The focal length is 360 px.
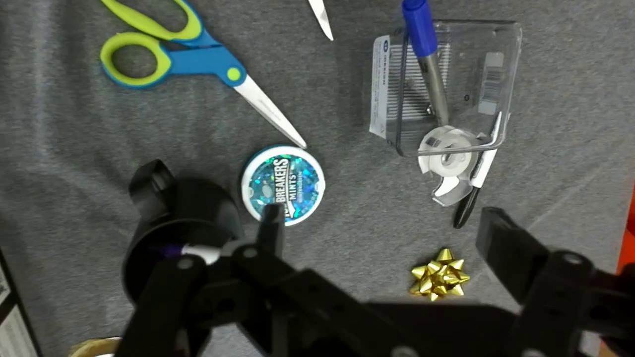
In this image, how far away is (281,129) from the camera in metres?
0.332

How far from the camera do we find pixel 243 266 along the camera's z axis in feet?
0.355

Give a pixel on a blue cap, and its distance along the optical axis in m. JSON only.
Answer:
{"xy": [420, 27], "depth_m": 0.243}

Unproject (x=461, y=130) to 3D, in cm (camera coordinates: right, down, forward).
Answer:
(14.1, -4.9, 35.7)

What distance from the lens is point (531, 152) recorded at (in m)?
0.427

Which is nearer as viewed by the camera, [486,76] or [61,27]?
[61,27]

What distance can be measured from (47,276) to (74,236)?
46 millimetres

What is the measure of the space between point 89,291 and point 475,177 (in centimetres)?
40.6

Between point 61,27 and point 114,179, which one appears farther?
point 114,179

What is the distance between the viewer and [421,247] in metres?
0.427

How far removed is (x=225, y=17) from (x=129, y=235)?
209mm

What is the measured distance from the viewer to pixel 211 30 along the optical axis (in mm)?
295

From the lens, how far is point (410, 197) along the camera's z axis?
401mm

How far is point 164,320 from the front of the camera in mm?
85

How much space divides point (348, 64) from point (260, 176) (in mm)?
130

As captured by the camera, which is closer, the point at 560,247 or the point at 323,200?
the point at 323,200

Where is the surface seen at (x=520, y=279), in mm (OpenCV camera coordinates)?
(73, 35, 131)

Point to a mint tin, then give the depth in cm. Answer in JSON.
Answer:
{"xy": [284, 185], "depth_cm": 33.4}

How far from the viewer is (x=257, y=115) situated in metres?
0.325
